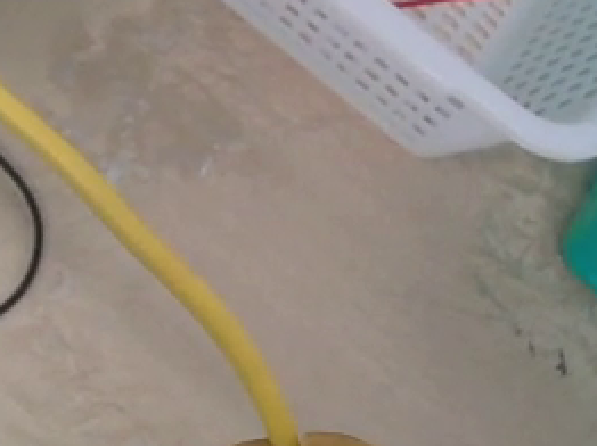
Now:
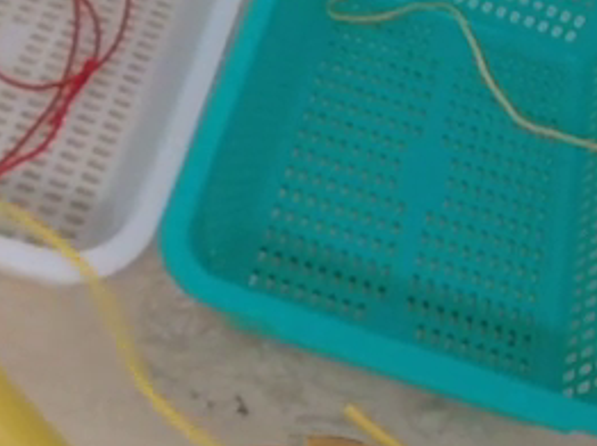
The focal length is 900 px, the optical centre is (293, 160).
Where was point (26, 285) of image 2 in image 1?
[374, 138]
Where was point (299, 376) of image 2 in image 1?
out of view
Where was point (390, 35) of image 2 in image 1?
out of view
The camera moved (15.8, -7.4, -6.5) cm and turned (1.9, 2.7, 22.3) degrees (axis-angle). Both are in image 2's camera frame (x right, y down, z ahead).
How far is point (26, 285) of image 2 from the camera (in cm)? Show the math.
Match in image 1: (374, 138)
Lens distortion: small
Without the rotation = (374, 138) rotated by (-1.9, -2.7, -22.3) degrees = (324, 146)
Disparity in x = 324 - 26 = 298 px
Pixels from centre = 324 - 293 = 31 px
Depth = (focal length * move right - pixels from centre * move ahead) / disparity = (900 * 15.8 - 31 * (-6.5)) / 298 = (14220 - (-201.5)) / 298 = 14421.5 / 298 = 48.4 cm
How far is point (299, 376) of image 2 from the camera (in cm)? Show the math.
Match in image 1: out of view, so can't triangulate
Estimated depth: about 48.7 cm
